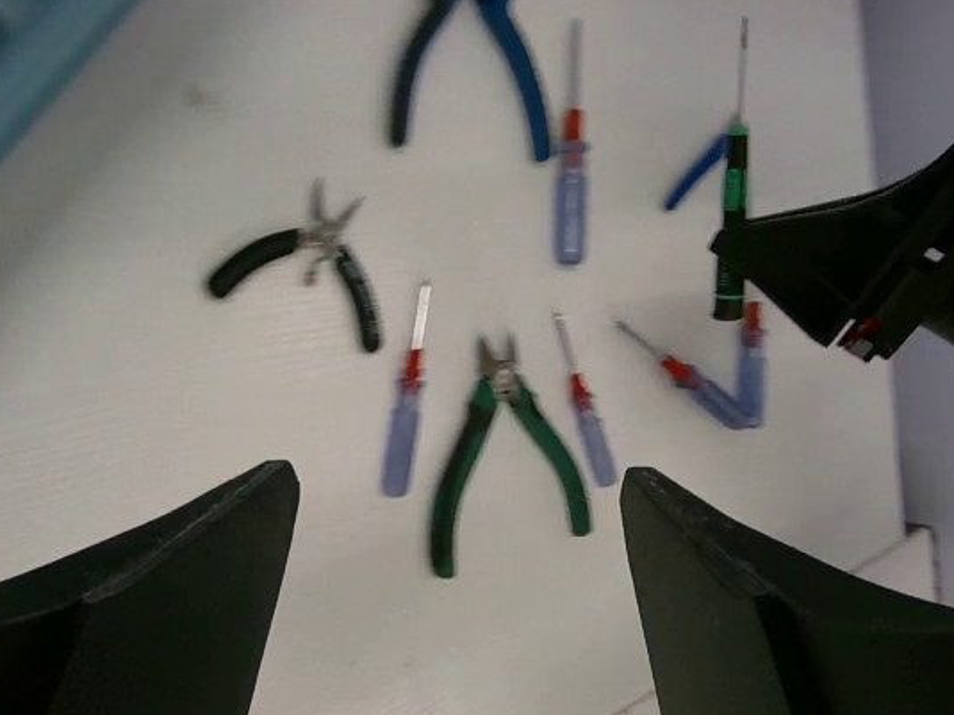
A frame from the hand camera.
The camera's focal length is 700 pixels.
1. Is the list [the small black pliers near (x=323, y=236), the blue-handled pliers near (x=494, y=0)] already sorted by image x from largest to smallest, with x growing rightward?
no
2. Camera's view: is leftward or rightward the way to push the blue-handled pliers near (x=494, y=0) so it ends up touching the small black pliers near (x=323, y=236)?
leftward
